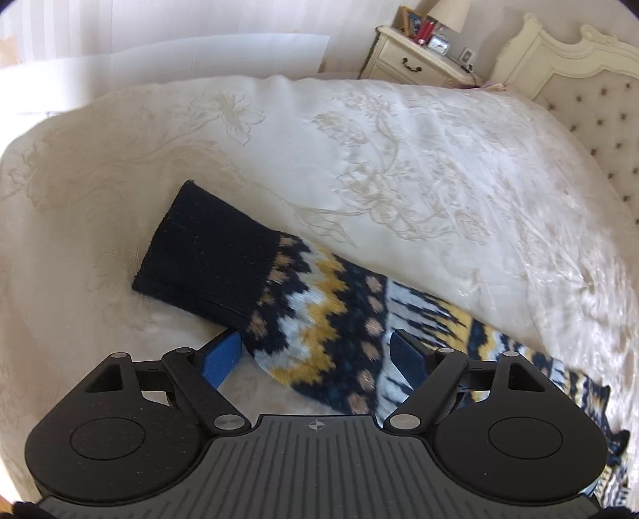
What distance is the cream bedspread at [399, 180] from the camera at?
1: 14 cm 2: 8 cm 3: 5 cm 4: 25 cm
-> 4: 25 cm
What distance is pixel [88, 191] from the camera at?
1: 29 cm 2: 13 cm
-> 2: 13 cm
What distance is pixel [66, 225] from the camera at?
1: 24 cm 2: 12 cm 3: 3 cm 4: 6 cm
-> 2: 12 cm
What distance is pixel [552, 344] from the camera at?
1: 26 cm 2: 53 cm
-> 1: 26 cm
